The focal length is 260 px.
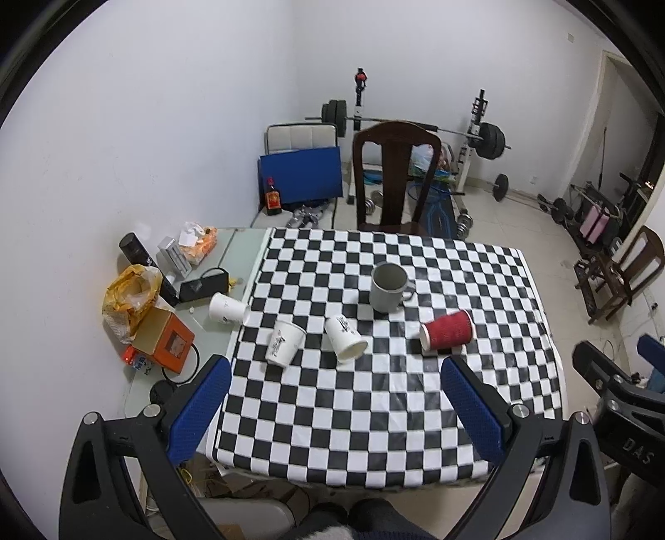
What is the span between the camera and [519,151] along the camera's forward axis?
1.847 meters

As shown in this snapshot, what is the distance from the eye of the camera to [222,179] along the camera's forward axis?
90.5 centimetres

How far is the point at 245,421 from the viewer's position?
0.460m

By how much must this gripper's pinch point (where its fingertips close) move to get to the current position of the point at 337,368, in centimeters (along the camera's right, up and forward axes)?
(0.7, -15.6, 40.6)

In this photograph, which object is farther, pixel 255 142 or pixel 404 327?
pixel 255 142

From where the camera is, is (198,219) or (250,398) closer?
(250,398)

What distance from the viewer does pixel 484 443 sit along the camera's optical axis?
6.8cm

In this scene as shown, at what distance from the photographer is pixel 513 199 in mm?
2228

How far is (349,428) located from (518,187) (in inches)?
118.14

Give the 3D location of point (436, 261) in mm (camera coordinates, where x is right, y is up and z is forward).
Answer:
(302, 59, 716)

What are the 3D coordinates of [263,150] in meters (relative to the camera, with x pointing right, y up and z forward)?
(-0.398, 0.733, 1.266)

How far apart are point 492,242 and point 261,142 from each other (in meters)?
1.851

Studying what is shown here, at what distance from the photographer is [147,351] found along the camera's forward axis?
42.5cm

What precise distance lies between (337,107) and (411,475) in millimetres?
2073

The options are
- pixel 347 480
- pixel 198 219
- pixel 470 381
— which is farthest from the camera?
pixel 198 219

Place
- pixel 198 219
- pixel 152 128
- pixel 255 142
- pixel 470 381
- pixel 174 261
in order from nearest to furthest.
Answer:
pixel 470 381 → pixel 152 128 → pixel 174 261 → pixel 198 219 → pixel 255 142

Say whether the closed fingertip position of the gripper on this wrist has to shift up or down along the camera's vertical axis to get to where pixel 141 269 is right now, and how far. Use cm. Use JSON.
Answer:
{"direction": "up", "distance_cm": 6.2}

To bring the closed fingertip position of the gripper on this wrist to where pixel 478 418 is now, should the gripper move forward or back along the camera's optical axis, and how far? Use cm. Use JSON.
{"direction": "back", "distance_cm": 5.4}

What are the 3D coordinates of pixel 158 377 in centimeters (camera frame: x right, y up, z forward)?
(-45.1, -24.7, 50.7)

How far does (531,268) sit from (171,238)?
7.577ft

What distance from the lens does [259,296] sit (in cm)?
65.5

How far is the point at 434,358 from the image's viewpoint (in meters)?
0.541

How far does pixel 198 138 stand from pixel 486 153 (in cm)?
202.8

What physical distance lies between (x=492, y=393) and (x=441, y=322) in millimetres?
477

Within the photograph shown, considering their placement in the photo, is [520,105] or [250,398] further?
[520,105]

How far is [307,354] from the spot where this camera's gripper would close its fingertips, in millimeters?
452

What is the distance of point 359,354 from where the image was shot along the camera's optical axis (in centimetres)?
54.9
